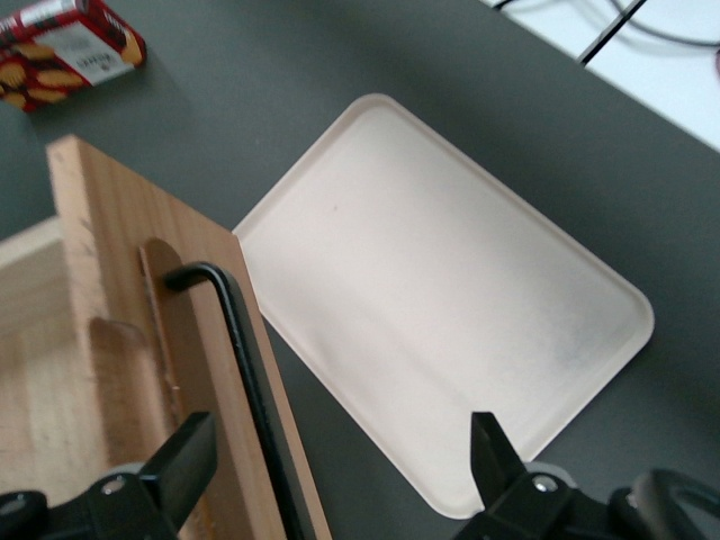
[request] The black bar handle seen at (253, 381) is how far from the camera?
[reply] Somewhere near 190 millimetres.
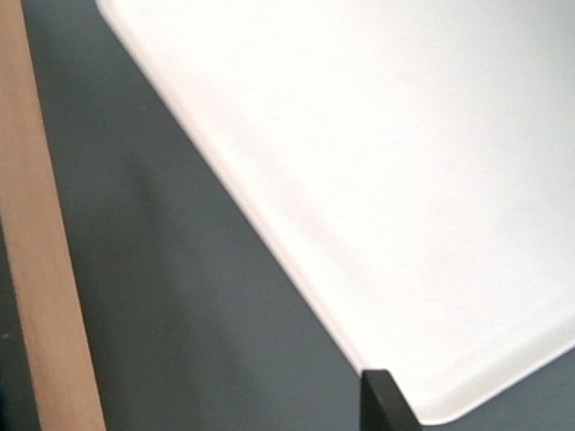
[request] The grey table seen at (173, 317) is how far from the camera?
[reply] Somewhere near 390 millimetres.
